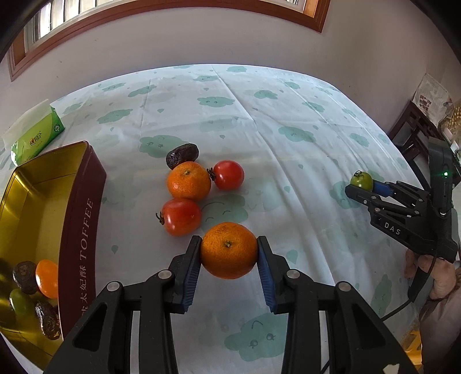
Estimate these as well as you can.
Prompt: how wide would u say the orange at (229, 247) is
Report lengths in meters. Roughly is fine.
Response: 0.03m

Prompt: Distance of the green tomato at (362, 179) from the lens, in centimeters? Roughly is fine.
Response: 19cm

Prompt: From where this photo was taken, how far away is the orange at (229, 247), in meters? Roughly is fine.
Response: 0.10m

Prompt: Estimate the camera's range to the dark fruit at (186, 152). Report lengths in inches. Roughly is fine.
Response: 7in

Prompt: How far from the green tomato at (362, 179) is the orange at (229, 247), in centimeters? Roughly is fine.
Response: 20cm

